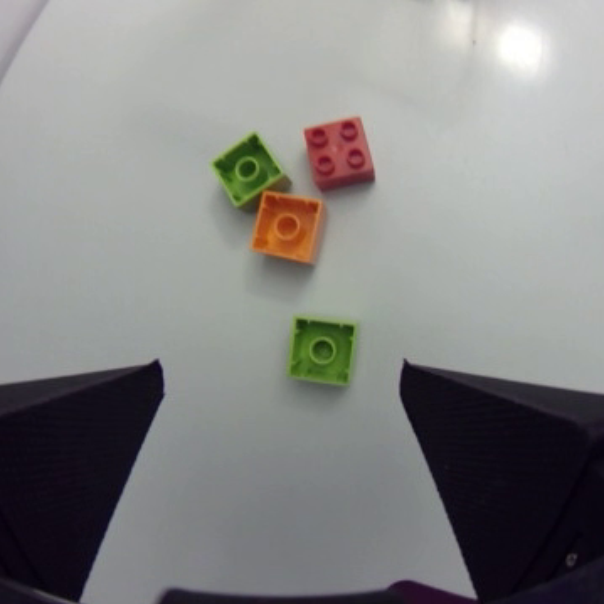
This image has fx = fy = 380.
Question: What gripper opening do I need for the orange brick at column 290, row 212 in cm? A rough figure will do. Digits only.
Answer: 3

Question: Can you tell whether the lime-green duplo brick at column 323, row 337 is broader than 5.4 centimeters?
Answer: no

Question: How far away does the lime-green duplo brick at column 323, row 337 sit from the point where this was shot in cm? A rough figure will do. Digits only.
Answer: 18

